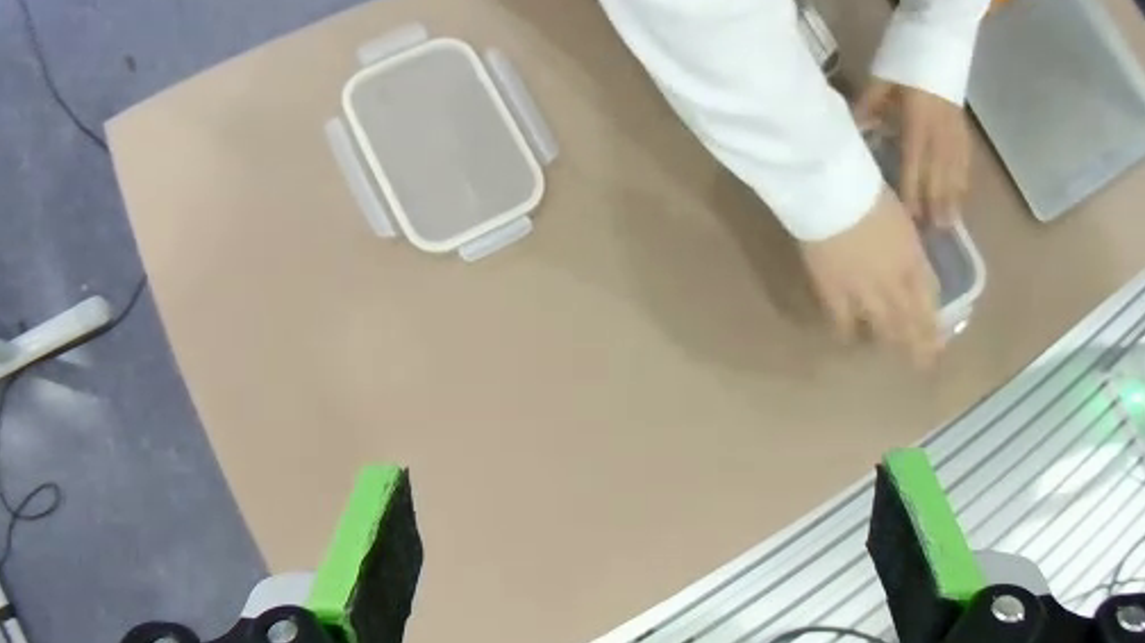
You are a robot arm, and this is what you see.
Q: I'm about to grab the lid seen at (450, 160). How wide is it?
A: 13.0 cm wide.
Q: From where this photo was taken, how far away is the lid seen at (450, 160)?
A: About 69.8 cm.
